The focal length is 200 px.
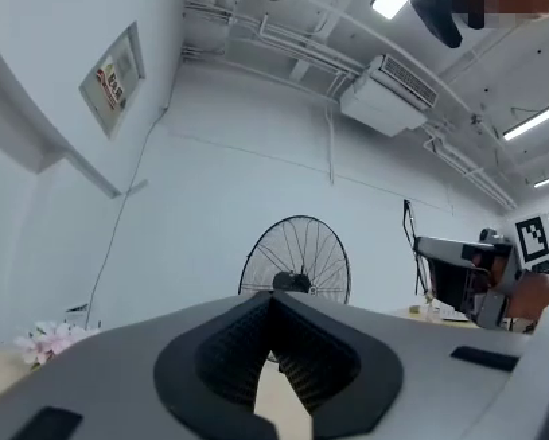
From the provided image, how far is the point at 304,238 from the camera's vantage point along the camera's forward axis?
1132 millimetres

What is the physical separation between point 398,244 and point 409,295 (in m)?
0.649

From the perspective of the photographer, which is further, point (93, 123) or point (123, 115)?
point (123, 115)

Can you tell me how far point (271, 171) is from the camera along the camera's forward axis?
1.861 metres

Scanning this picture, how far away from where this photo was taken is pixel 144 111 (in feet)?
4.141

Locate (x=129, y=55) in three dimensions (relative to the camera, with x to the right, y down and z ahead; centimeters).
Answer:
(-90.0, -98.5, 83.1)

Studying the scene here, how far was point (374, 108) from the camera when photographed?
6.488 ft

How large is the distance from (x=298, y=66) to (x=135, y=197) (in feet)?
6.977

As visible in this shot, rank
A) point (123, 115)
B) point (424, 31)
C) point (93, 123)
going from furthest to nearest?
1. point (424, 31)
2. point (123, 115)
3. point (93, 123)

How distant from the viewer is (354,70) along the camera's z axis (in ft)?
5.822

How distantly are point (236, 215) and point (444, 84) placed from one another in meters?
2.603

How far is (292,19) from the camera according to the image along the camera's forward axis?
1.383 metres

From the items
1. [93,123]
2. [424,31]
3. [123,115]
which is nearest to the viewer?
[93,123]

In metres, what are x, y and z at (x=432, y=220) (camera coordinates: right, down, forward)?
(2.362, 0.066, 2.639)

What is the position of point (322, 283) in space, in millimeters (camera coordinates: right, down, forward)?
(268, 361, 1133)

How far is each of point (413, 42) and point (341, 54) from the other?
0.943 meters

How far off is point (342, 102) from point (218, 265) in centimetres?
222.6

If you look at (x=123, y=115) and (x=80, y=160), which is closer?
(x=80, y=160)

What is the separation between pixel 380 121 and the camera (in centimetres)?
217.3

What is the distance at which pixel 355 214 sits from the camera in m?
2.121

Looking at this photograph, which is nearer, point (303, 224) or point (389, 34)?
point (303, 224)

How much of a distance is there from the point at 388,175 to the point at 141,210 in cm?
277.5

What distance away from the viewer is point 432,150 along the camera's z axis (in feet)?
7.927
